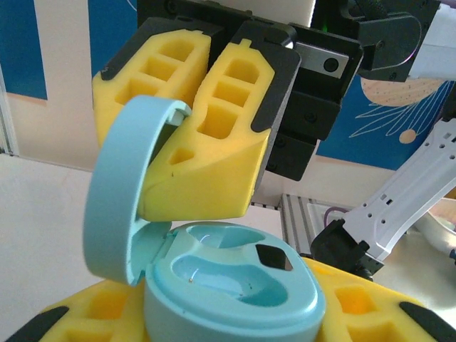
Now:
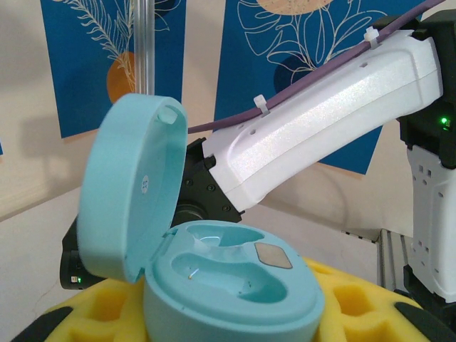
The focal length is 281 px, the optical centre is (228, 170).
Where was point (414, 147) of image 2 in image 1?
moved
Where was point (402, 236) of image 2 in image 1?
[299, 197]
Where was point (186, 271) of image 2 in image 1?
moved
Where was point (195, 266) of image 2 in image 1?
moved
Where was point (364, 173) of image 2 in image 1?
hidden
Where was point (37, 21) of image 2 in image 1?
out of view
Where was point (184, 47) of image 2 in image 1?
out of view
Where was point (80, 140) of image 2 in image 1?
out of view
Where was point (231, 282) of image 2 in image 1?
moved
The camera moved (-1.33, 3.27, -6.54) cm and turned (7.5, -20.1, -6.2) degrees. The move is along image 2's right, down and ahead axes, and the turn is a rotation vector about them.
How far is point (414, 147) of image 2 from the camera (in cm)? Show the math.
Match in image 1: it moved, so can't triangulate
Depth ~ 27.6 cm
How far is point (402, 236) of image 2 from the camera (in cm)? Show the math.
Match in image 1: (299, 197)
Lens distortion: small
With the camera's turn undone = (299, 197) rotated by (-7.5, 20.1, 6.2) degrees = (417, 258)
Shift in y = 258 - 236 = 22 px
Pixels from centre = 258 - 170 = 88 px
Depth = (focal length * move down - pixels from centre * move ahead) / shift = (281 * 3.27 - 88 * (-6.54)) / 22 = (918.87 - (-575.52)) / 22 = 1494.39 / 22 = 67.9 cm
